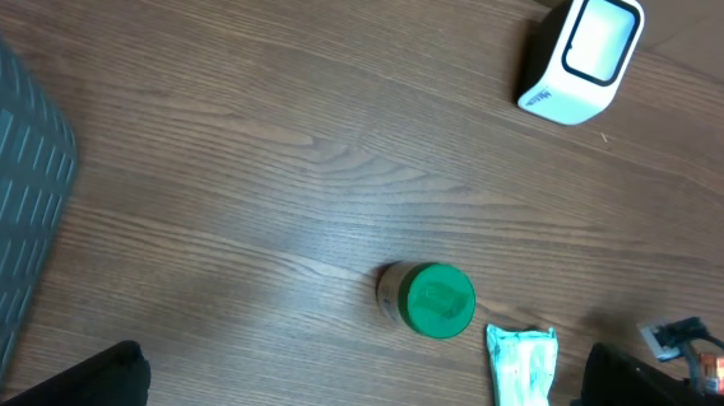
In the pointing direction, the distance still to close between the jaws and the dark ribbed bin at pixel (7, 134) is 16.7 cm.
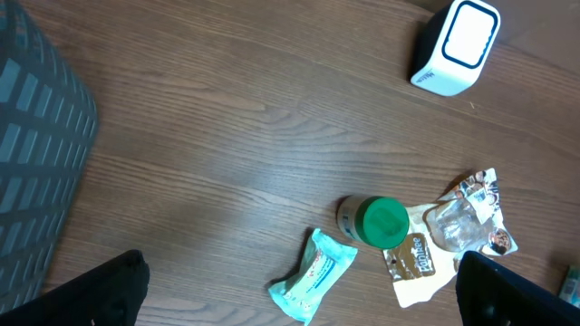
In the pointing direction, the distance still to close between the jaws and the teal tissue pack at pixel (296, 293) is 20.2 cm.
